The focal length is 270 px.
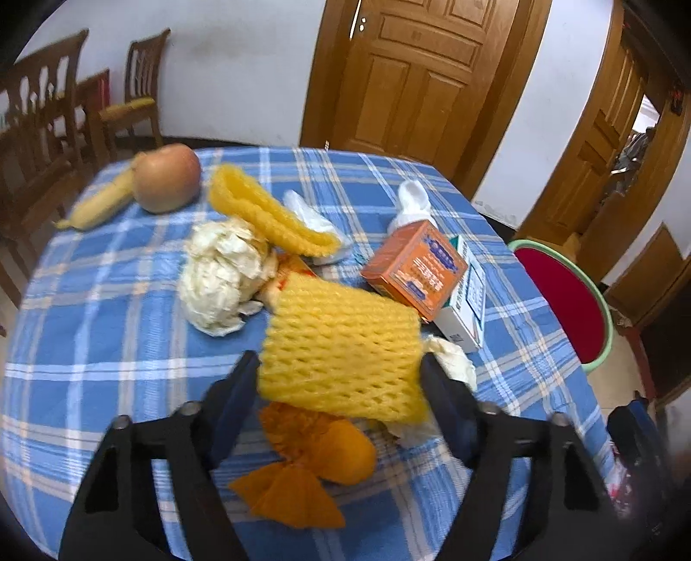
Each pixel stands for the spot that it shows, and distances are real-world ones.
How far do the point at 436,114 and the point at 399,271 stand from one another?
146.9cm

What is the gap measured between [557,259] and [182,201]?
0.57 meters

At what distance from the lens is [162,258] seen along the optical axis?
179 millimetres

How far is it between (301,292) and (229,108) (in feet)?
5.15

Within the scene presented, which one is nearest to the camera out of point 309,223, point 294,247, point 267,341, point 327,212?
point 267,341

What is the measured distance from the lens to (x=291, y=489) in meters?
0.10

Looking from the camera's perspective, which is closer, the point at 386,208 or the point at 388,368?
the point at 388,368

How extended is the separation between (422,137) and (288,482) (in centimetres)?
159.8

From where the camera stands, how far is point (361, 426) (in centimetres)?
13.7

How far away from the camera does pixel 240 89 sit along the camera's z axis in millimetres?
1071

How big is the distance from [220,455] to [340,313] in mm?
83

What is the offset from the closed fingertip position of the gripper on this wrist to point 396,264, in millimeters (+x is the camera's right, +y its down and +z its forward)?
(31, -47, 18)

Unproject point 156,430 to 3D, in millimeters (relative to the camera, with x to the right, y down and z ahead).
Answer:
(-57, 45, 58)

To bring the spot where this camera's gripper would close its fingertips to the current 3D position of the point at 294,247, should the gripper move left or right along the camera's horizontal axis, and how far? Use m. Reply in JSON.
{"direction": "left", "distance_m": 0.027}

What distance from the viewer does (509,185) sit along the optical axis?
44.91 inches

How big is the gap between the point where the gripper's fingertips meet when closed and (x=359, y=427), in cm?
4.7

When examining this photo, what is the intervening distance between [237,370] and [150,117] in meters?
1.81

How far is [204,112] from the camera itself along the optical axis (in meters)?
1.18

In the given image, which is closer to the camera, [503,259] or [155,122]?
[503,259]

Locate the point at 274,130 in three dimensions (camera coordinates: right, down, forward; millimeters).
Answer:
(-372, -853, 1242)

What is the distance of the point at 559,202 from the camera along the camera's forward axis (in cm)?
135.7

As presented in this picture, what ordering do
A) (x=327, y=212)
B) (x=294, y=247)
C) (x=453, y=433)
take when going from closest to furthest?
(x=453, y=433) → (x=294, y=247) → (x=327, y=212)

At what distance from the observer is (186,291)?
0.13 metres

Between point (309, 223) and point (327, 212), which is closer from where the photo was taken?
point (309, 223)

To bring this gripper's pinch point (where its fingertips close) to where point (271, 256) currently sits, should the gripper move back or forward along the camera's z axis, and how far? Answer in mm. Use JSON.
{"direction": "forward", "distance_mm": 32}

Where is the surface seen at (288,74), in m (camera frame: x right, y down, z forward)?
(-0.268, -1.048, 0.988)

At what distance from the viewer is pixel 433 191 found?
35.3 cm
